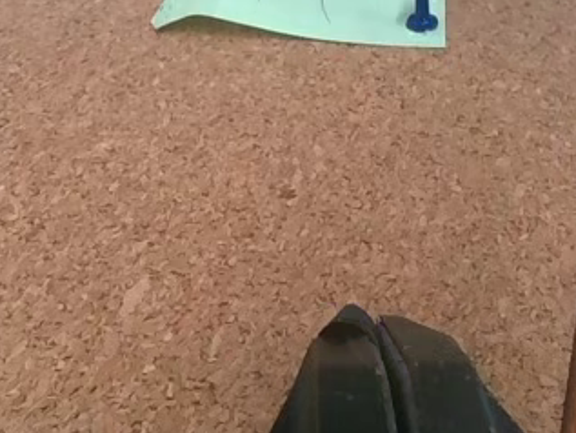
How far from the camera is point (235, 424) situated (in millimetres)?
100

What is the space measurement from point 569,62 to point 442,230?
0.065 m

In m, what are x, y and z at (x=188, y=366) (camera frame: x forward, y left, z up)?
(0.108, 0.015, -0.023)

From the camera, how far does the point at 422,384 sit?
0.248ft

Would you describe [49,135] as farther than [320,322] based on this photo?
Yes

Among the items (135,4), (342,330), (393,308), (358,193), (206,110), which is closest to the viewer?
(342,330)

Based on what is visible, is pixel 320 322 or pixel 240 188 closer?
pixel 320 322

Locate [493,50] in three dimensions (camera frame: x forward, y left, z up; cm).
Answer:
(17.0, -4.8, 3.9)

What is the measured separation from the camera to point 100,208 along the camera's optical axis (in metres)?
0.135

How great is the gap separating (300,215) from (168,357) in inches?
1.46

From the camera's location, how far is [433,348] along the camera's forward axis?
0.085m

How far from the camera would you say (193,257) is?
4.90 inches

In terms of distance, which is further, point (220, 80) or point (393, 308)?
point (220, 80)

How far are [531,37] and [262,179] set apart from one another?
0.081 metres

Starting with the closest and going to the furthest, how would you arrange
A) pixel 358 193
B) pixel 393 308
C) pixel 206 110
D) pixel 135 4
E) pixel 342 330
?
pixel 342 330 → pixel 393 308 → pixel 358 193 → pixel 206 110 → pixel 135 4

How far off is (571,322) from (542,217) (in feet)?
0.079

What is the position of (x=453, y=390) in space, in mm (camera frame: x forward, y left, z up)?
(75, -18, -19)

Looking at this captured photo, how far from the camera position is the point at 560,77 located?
0.527ft

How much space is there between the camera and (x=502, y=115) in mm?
151

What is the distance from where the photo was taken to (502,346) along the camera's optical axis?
0.108m

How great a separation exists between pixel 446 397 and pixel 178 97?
106 mm

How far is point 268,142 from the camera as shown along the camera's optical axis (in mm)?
147

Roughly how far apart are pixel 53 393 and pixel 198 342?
2.3 cm
